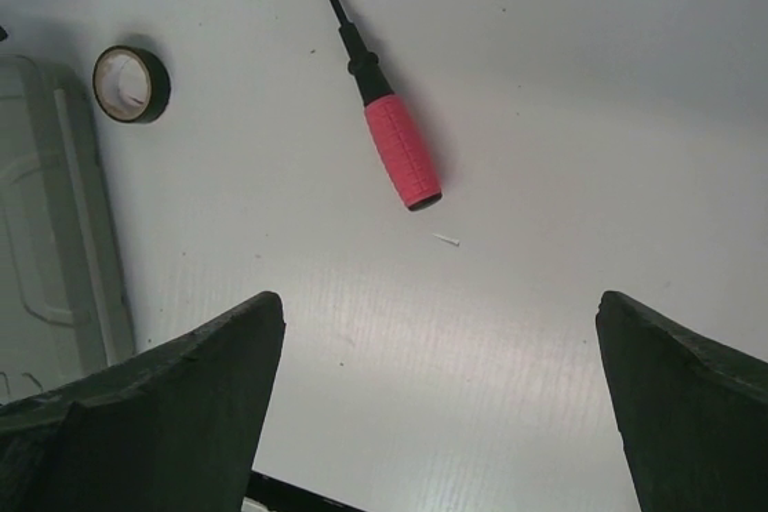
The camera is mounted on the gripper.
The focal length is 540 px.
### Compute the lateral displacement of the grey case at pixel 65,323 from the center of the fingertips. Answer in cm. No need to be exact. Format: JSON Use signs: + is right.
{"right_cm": -21}

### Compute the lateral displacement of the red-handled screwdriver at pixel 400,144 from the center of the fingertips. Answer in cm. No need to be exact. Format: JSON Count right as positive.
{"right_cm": -2}

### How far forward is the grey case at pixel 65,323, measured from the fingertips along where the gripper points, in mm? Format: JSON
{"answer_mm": 74}

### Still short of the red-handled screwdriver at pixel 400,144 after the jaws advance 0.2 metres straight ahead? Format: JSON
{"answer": false}

